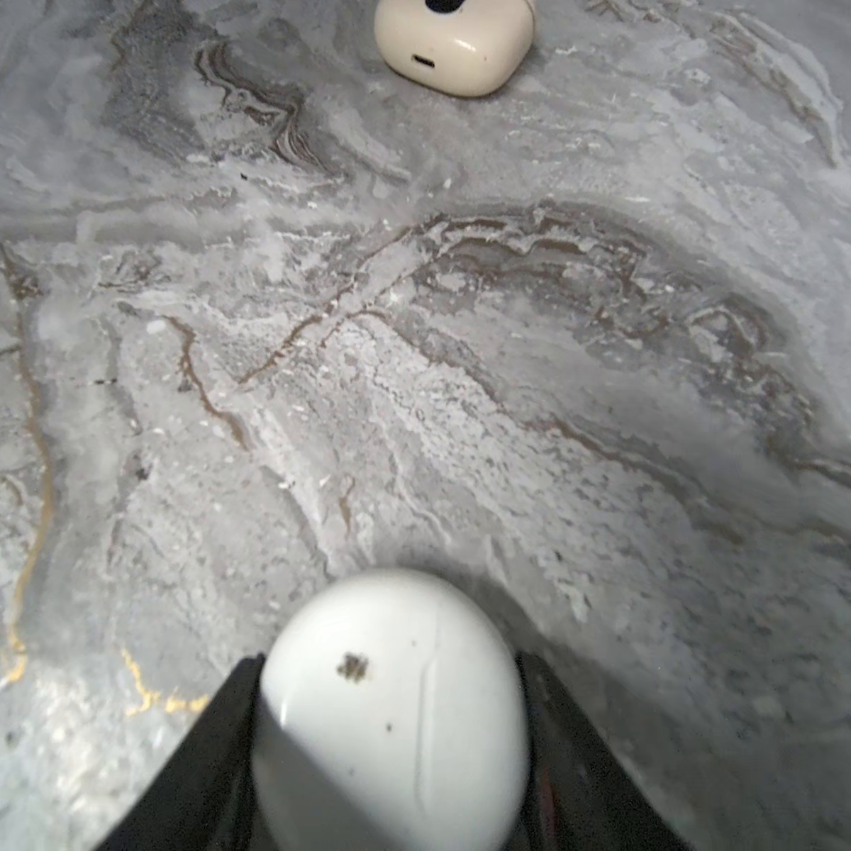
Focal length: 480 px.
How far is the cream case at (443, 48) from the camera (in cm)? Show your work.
Actual size ≈ 5.2 cm
Endpoints: (379, 48), (528, 48)
Apparent size = 528 − 379 = 149 px
Distance from the camera = focal length × actual size / apparent size = 480 × 5.2 / 149 = 16.8 cm
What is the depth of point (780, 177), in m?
0.156
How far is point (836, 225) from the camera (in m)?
0.148
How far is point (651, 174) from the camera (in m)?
0.157
